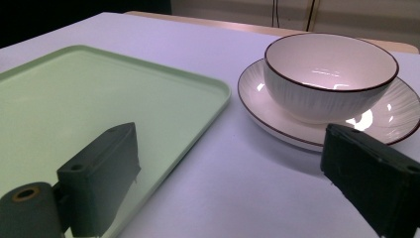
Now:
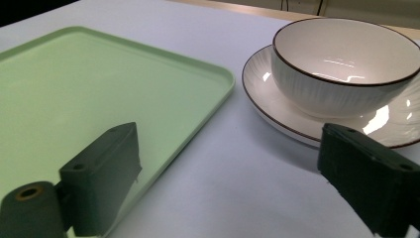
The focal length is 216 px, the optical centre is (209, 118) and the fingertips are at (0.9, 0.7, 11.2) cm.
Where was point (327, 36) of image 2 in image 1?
[313, 49]
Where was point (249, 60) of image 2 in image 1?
[243, 73]
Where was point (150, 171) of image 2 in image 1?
[152, 176]
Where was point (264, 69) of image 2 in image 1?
[258, 81]
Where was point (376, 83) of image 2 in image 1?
[358, 89]
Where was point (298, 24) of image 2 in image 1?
[287, 39]
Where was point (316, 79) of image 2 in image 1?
[305, 87]
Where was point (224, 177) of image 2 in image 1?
[224, 181]
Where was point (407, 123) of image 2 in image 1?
[389, 126]
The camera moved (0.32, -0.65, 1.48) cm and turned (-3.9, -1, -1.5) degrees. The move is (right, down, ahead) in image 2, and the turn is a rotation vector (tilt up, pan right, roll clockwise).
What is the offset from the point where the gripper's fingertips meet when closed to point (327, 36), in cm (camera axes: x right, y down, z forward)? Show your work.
Same point in image 1: (313, 49)
Lens distortion: small
Corrected for the turn = (313, 49) rotated by (3.9, 1, 1.5) degrees = (322, 35)
Disparity in x = 322 - 327 = -5 px, too small to triangulate
Depth by eye ~ 22.5 cm
Right of the camera ~ 12.4 cm
Down from the camera ~ -8.7 cm
From the fingertips = (right, down, depth) - fingertips = (12.4, -8.7, 22.5) - (0.9, 0.7, 11.2) = (11.5, -9.4, 11.3) cm
Between the fingers? no
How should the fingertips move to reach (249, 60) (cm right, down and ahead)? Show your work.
Same point in image 1: (243, 73)
Lens distortion: small
Corrected for the turn = (243, 73) rotated by (3.9, 1, 1.5) degrees = (249, 58)
Disparity in y = 58 - 60 = -2 px, too small to triangulate
Depth by eye ~ 25.8 cm
Right of the camera = (x - centre x) * depth / focal length = (249 - 209) * 25.8 / 216 = 4.8 cm
Down from the camera = (y - centre y) * depth / focal length = (60 - 118) * 25.8 / 216 = -6.9 cm
From the fingertips = (right, down, depth) - fingertips = (4.8, -6.9, 25.8) - (0.9, 0.7, 11.2) = (3.9, -7.6, 14.6) cm
Between the fingers? no
